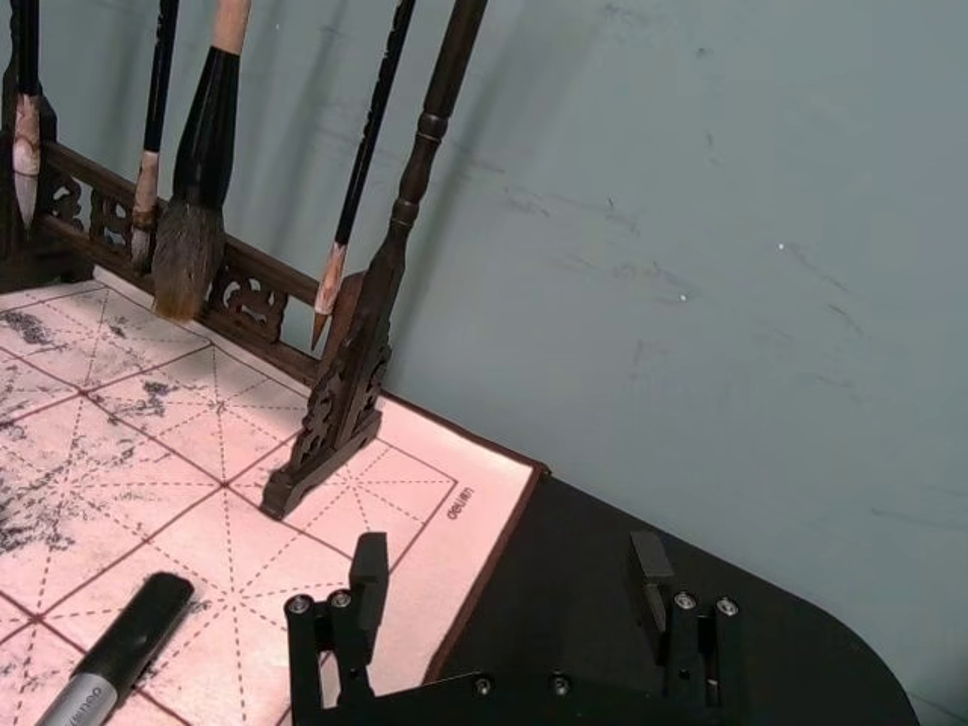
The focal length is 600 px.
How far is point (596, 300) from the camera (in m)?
0.390
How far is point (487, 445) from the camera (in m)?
0.424
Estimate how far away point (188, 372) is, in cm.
38.2
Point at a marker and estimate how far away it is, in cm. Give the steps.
Position in the image: (129, 643)
Edge pixels: (97, 642), (141, 674)
Size in the image = sqrt((141 - 97)**2 + (674 - 642)**2) = 54 px
True size ~ 1.9 cm
Distance from the camera = focal length * true size / size in the image = 600 * 1.9 / 54 = 21.1 cm
